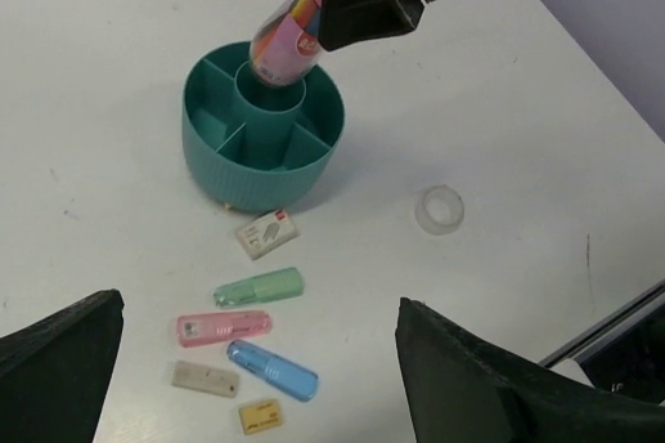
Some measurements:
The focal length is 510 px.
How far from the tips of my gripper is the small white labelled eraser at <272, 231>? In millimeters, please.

Approx. 344 millimetres.

